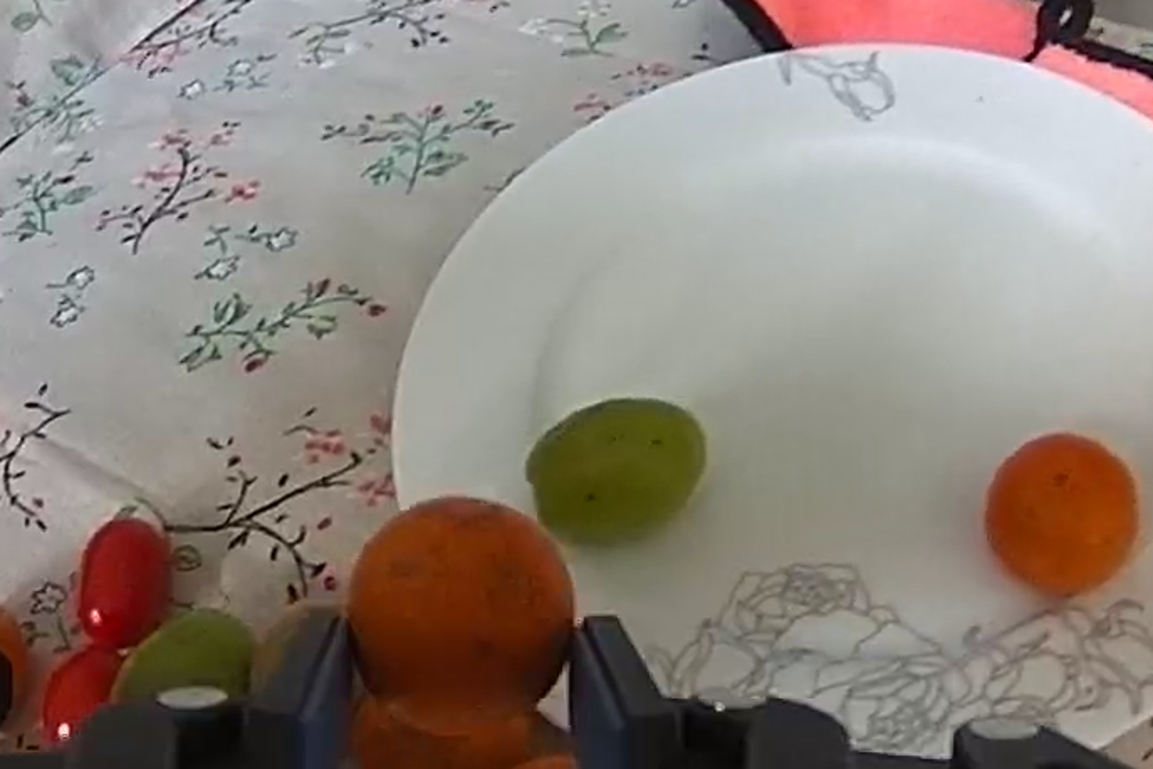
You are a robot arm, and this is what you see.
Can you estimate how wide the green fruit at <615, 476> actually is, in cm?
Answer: approx. 4cm
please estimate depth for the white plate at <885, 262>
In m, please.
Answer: approx. 0.28m
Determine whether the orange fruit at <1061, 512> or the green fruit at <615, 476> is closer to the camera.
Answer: the orange fruit
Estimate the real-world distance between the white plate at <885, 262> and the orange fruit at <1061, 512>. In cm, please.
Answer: approx. 9cm
